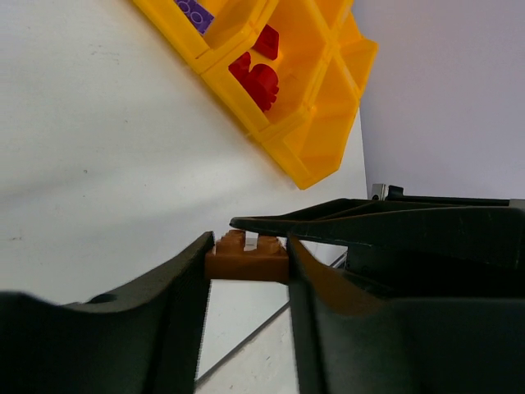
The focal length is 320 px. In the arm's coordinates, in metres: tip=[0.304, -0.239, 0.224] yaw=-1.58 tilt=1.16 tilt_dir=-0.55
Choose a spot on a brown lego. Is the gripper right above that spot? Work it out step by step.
Brown lego: at (265, 263)
Where the gripper would land: (248, 237)
Error right in the image ≈ -0.016 m (as if seen from straight overhead; perspective puts the point's pixel right of the landing spot)
Error up in the image ≈ -0.007 m
Image right, in the arm's axes = (cos(yaw), sin(yaw)) = (cos(-1.58), sin(-1.58)) = (-0.009, -1.000)
Image up, in the arm's axes = (-sin(yaw), cos(yaw)) = (1.000, -0.009)
Move = error right · image right + error up · image up = -0.016 · (-0.009, -1.000) + (-0.007) · (1.000, -0.009) = (-0.007, 0.016) m
New position = tip + move = (0.304, -0.239) + (-0.007, 0.016) = (0.297, -0.223) m
Distance to move = √((-0.007)² + 0.016²) = 0.017 m
Lined up (within 0.02 m)? 0.017 < 0.02, so yes
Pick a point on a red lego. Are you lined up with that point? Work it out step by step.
Red lego: at (267, 44)
Where the gripper would land: (248, 237)
Error right in the image ≈ 0.221 m
Error up in the image ≈ 0.236 m
Image right, in the arm's axes = (cos(yaw), sin(yaw)) = (cos(-1.58), sin(-1.58)) = (-0.009, -1.000)
Image up, in the arm's axes = (-sin(yaw), cos(yaw)) = (1.000, -0.009)
Move = error right · image right + error up · image up = 0.221 · (-0.009, -1.000) + 0.236 · (1.000, -0.009) = (0.234, -0.223) m
New position = tip + move = (0.304, -0.239) + (0.234, -0.223) = (0.538, -0.462) m
Distance to move = √(0.234² + (-0.223)²) = 0.323 m
Lined up (within 0.02 m)? 0.323 ≥ 0.02, so no
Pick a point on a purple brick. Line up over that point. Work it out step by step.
Purple brick: at (199, 16)
Where the gripper would land: (248, 237)
Error right in the image ≈ 0.100 m (as if seen from straight overhead; perspective puts the point's pixel left of the landing spot)
Error up in the image ≈ 0.217 m
Image right, in the arm's axes = (cos(yaw), sin(yaw)) = (cos(-1.58), sin(-1.58)) = (-0.009, -1.000)
Image up, in the arm's axes = (-sin(yaw), cos(yaw)) = (1.000, -0.009)
Move = error right · image right + error up · image up = 0.100 · (-0.009, -1.000) + 0.217 · (1.000, -0.009) = (0.216, -0.102) m
New position = tip + move = (0.304, -0.239) + (0.216, -0.102) = (0.520, -0.341) m
Distance to move = √(0.216² + (-0.102)²) = 0.239 m
Lined up to begin with (within 0.02 m)? 0.239 ≥ 0.02, so no
